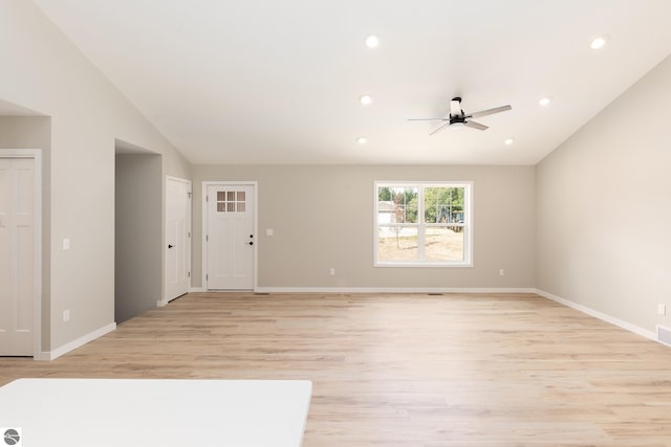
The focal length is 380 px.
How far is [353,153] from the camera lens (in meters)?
6.48

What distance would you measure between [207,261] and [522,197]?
19.3 ft

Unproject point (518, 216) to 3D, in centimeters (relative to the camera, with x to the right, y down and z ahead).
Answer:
(332, -13, 690)

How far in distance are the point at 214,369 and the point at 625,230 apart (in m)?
4.94

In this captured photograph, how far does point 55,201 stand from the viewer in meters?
3.66

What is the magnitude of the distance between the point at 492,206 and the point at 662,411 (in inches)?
182

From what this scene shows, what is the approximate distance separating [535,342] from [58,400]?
429cm

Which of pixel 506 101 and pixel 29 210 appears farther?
pixel 506 101

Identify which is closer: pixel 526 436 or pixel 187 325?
pixel 526 436

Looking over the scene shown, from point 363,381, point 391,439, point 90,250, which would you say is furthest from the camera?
point 90,250

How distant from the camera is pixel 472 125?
442 centimetres

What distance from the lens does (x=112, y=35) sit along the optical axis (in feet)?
12.2

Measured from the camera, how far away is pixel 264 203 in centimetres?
697

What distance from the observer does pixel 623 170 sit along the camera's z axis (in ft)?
15.3

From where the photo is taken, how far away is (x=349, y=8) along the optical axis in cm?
337

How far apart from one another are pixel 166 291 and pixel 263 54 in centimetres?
397

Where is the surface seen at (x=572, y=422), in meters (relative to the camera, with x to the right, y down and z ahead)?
(1.54, 1.29, 2.47)

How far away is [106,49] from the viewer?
3934mm

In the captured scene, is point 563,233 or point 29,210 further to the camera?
point 563,233

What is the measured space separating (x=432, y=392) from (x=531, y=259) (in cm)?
491

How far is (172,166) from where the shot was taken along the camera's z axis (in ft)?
20.2

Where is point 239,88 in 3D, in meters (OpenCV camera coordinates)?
(-1.16, -1.64, 4.61)

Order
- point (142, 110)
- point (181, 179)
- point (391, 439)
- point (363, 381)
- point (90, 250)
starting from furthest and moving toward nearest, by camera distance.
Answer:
point (181, 179) > point (142, 110) > point (90, 250) > point (363, 381) > point (391, 439)
